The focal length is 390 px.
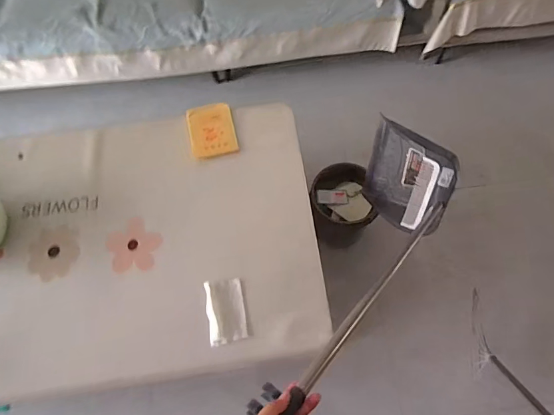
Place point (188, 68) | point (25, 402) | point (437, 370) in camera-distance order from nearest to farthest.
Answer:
point (25, 402)
point (437, 370)
point (188, 68)

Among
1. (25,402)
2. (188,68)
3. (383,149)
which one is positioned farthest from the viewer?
(188,68)

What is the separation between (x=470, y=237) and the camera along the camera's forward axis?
1393 millimetres

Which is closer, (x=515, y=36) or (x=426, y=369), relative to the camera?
(x=426, y=369)

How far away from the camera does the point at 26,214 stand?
1.14 m

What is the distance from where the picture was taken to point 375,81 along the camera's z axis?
1.72 meters

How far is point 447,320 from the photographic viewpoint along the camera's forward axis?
4.513 feet

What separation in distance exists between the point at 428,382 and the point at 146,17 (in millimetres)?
1631

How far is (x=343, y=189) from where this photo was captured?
1343 mm

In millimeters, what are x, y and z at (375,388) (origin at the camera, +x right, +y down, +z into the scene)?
(330, 605, 1300)

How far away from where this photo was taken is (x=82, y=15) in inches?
57.30

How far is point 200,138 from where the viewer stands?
1.21 metres

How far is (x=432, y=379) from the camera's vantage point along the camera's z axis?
1.33m

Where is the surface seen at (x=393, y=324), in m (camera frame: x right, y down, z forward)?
(0.414, 0.418, 1.377)

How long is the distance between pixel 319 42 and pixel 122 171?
92.0cm

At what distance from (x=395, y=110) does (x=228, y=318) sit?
1.29 metres

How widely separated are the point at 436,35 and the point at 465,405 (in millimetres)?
1428

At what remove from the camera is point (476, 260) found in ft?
4.52

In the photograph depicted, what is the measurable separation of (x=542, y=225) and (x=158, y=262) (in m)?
1.26

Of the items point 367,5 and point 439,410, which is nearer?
point 439,410

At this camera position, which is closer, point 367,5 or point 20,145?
point 20,145

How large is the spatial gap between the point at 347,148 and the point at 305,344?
1007mm

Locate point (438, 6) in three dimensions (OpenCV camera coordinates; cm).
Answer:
(64.1, -79.9, 152.6)
